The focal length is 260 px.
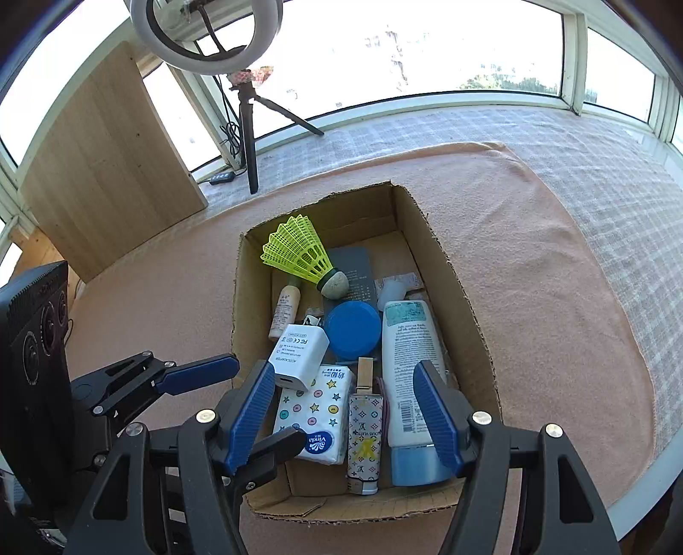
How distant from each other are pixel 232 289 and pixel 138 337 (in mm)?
199

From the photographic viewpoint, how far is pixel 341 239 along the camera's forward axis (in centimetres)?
28.0

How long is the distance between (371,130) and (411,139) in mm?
92

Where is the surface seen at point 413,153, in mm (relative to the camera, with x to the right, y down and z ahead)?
(107, -216, 349)

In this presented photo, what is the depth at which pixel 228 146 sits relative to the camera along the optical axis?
0.434 meters

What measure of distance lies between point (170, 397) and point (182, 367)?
0.579 ft

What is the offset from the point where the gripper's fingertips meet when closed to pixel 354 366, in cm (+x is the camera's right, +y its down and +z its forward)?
(0.9, 2.1, 8.6)

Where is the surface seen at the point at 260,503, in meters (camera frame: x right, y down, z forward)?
(-0.057, 0.143, 0.135)

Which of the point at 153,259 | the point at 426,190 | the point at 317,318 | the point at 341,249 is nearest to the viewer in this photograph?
the point at 317,318

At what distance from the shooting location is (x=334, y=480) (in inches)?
6.89

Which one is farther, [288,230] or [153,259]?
[153,259]

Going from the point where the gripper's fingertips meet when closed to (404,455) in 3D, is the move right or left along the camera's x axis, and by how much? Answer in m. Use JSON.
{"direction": "right", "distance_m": 0.040}

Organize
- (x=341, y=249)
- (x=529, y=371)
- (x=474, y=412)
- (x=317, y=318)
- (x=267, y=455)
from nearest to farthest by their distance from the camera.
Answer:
(x=474, y=412) < (x=267, y=455) < (x=529, y=371) < (x=317, y=318) < (x=341, y=249)

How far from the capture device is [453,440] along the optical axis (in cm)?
6.6

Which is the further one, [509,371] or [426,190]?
[426,190]

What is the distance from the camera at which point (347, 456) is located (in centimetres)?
17.4

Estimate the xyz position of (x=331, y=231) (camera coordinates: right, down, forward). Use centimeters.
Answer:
(-1.2, -6.9, 27.2)

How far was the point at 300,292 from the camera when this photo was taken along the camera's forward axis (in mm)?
266

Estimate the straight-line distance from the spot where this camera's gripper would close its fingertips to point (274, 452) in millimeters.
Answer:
54

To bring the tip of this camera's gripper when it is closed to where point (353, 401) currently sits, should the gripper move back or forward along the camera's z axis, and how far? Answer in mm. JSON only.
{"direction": "forward", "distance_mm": 39}

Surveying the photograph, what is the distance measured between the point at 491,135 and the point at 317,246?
39.7 centimetres

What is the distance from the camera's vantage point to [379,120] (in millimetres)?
445

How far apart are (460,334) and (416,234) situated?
0.102 metres

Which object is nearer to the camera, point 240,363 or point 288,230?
point 240,363

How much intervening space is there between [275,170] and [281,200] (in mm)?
112

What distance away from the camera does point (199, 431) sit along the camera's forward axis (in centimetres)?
6.4

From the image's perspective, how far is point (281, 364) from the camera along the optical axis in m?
0.183
